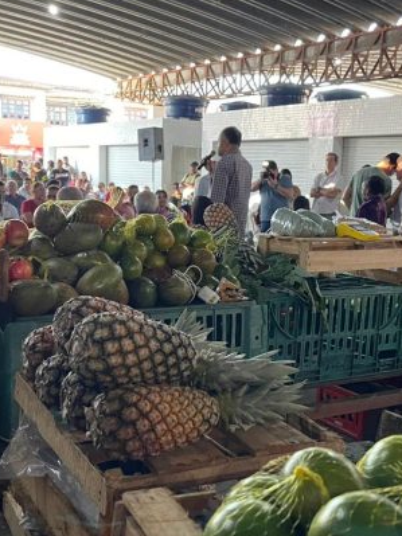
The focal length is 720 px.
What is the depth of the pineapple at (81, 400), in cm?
220.9
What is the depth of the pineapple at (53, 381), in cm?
238.5
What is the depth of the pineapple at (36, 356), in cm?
261.5
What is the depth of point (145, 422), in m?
2.098
